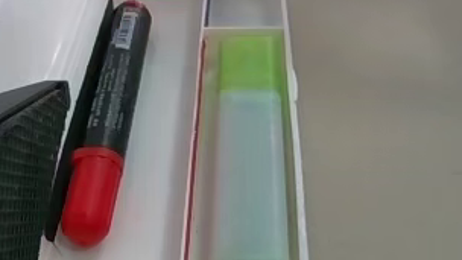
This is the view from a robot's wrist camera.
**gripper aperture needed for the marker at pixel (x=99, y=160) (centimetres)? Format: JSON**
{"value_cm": 1.6}

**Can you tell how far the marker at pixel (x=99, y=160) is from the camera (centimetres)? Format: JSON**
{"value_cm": 21.0}

